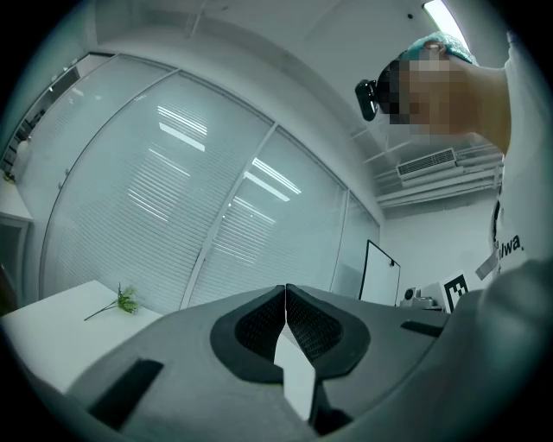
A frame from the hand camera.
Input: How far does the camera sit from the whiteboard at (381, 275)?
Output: 109.7 centimeters
